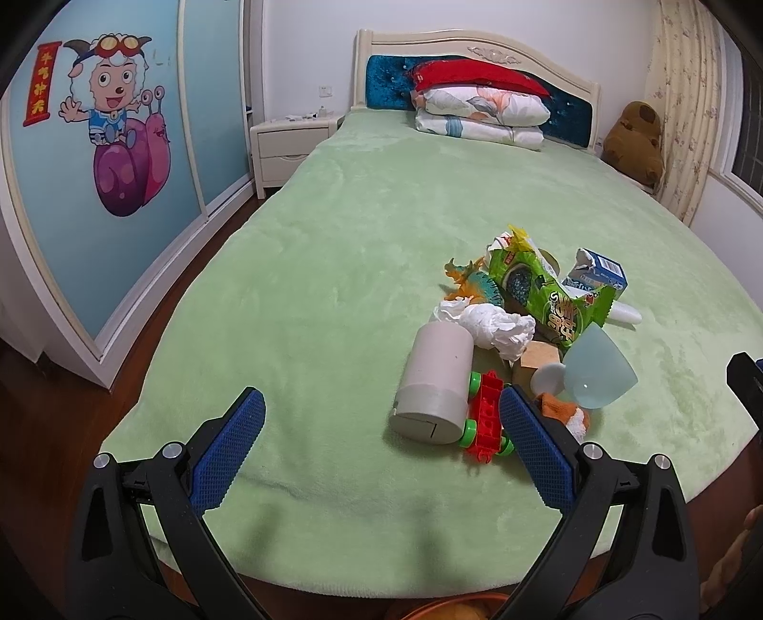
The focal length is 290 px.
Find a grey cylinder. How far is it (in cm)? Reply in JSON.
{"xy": [437, 382], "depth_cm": 18.1}
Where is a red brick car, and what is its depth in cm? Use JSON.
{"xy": [487, 420], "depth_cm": 19.0}
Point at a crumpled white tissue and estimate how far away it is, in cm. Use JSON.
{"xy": [496, 327], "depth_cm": 21.3}
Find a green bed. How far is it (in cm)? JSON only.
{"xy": [334, 229], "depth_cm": 39.2}
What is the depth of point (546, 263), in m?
0.23
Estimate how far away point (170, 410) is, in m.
0.19
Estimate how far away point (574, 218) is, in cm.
53.0
